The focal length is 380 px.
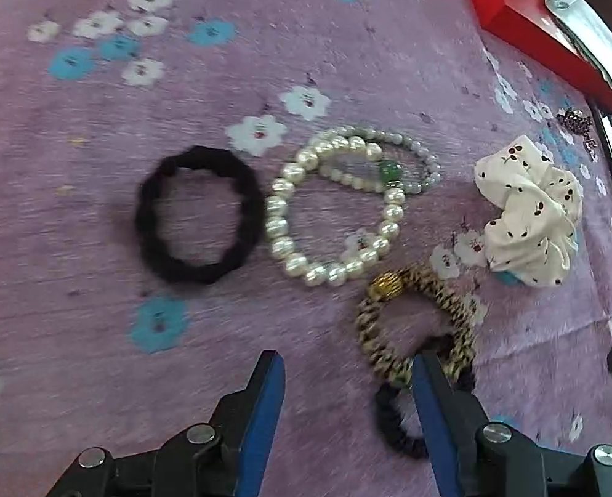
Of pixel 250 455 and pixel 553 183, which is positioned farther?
pixel 553 183

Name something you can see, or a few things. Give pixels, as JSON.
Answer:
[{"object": "pearl bracelet", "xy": [335, 215]}]

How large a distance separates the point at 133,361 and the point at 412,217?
14.6 cm

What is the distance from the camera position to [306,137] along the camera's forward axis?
0.181 m

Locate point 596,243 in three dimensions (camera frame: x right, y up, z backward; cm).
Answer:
(23.5, 0.6, -24.3)

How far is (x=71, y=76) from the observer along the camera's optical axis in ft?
0.493

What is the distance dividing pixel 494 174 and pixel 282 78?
4.80 inches

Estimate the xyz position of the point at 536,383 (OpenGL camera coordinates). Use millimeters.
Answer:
(135, -80, -183)

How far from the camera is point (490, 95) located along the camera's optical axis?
9.62 inches

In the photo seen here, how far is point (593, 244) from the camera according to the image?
0.241 metres

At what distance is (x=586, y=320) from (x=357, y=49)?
244 millimetres

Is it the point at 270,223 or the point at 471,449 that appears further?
the point at 270,223

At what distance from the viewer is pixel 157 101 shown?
0.161 meters

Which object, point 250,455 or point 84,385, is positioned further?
point 84,385

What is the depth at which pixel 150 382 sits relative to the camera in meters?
0.128

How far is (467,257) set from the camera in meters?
0.191

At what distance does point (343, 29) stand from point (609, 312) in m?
0.290

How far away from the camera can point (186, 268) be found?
14.2cm
